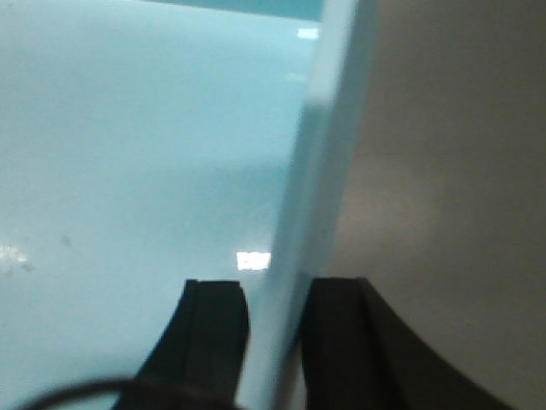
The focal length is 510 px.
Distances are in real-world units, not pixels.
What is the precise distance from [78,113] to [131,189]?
0.04 m

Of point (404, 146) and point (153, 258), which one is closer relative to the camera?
point (153, 258)

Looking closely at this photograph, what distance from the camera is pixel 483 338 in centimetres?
118.7

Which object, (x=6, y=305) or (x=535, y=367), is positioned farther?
(x=535, y=367)

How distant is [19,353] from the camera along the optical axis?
196mm

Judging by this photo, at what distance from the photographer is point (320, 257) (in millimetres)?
159

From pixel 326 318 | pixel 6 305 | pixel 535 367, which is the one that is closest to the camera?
pixel 326 318

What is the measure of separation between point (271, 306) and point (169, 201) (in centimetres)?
11.3

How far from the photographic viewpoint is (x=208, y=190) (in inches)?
8.21

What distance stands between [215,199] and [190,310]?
108mm

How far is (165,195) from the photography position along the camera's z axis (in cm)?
20.7

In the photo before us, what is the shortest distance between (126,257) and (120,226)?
13 millimetres

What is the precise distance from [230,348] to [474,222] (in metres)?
1.31

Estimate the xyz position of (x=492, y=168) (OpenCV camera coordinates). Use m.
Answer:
(0.575, -0.096, 1.349)

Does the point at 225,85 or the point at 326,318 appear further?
the point at 225,85

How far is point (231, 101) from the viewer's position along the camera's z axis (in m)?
0.22

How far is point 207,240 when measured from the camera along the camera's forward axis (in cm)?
20.7

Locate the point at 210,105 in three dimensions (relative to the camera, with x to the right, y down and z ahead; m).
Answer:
(-0.027, -0.043, 0.217)

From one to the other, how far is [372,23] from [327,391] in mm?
135

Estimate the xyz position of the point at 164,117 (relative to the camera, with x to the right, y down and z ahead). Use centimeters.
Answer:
(-4.6, -3.7, 21.6)

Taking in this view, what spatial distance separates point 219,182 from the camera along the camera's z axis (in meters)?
0.21

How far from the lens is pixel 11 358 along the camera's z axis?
0.20 meters

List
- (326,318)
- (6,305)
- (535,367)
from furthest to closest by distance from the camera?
(535,367), (6,305), (326,318)
